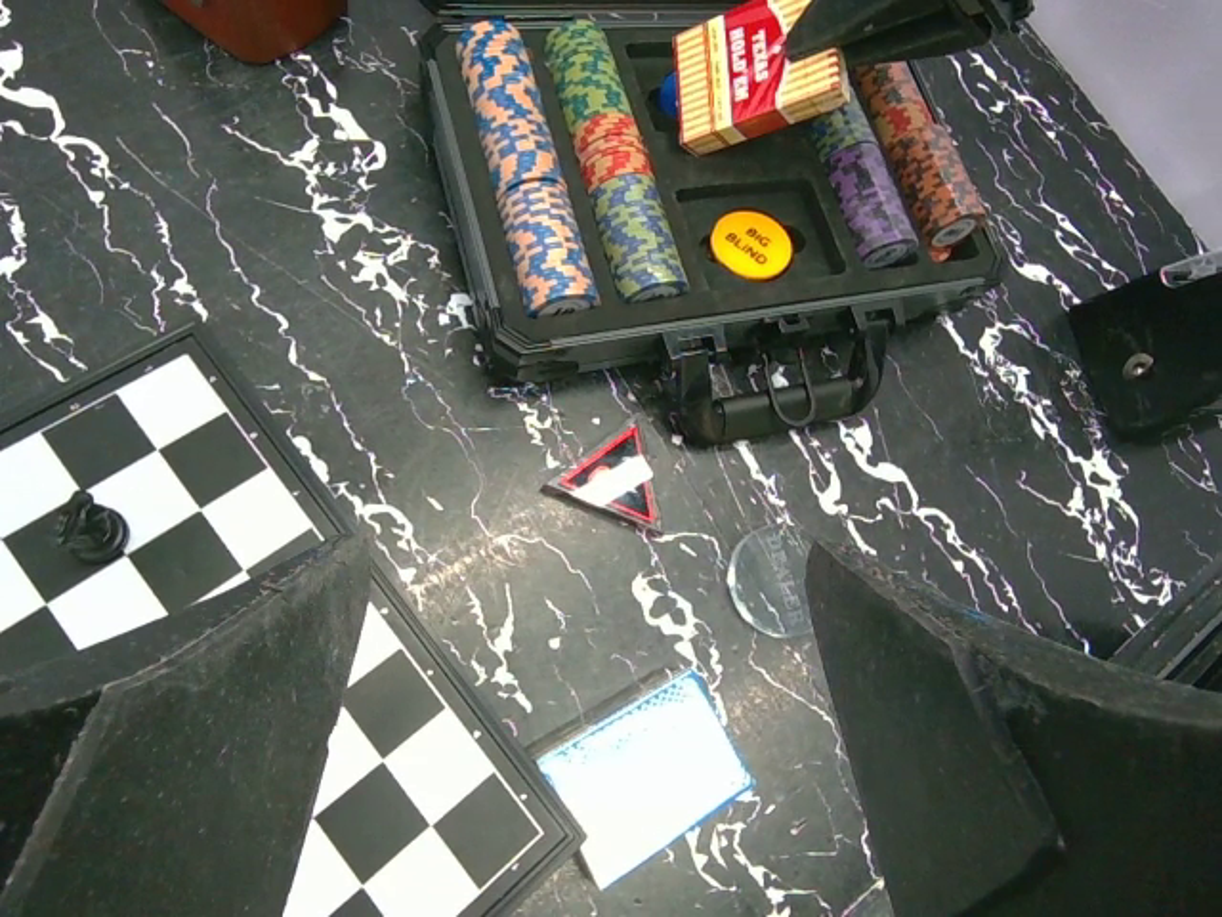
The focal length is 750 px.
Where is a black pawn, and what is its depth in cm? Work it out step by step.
Pixel: (90, 530)
Opposite edges: (75, 555), (107, 508)
Span in pixels = sqrt((107 - 75)**2 + (555 - 508)**2) = 57 px
Physical span ~ 2.3 cm
Distance = focal length * physical span / span in pixels = 750 * 2.3 / 57 = 30.3 cm
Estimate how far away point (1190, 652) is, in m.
0.48
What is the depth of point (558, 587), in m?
0.40
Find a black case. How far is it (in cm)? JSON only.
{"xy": [732, 316], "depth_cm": 41.0}
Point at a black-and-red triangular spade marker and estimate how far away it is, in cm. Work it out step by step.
Pixel: (613, 478)
Opposite edges: (601, 510), (633, 424)
Span in pixels = sqrt((633 - 601)**2 + (510 - 424)**2) = 92 px
Physical span ~ 5.3 cm
Distance = focal length * physical span / span in pixels = 750 * 5.3 / 92 = 43.2 cm
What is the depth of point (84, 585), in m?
0.32
